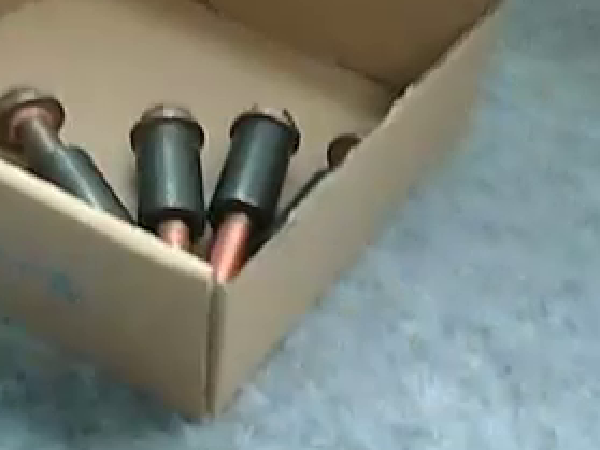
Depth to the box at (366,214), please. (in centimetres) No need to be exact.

26 cm.

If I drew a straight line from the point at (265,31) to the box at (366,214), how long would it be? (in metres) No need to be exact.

My estimate is 0.11 m.

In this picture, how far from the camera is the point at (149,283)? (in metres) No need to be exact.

Looks like 0.20 m.

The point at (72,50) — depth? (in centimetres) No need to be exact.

Estimated at 32 cm.

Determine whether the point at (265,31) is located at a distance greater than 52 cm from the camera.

no

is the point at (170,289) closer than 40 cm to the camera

yes

